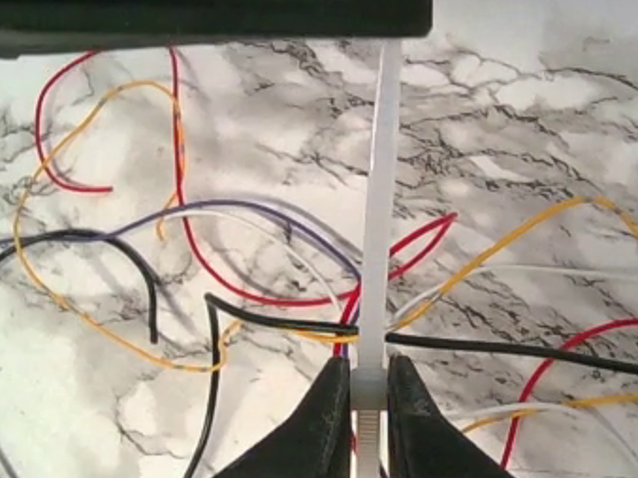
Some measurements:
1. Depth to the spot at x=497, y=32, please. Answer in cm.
26.8 centimetres
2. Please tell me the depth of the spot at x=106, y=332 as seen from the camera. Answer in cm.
29.3 centimetres
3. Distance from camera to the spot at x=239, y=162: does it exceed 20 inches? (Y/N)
N
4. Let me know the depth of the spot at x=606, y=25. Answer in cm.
25.3 centimetres
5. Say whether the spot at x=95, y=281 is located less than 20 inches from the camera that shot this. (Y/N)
Y
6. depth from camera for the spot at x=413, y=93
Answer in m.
0.274 metres
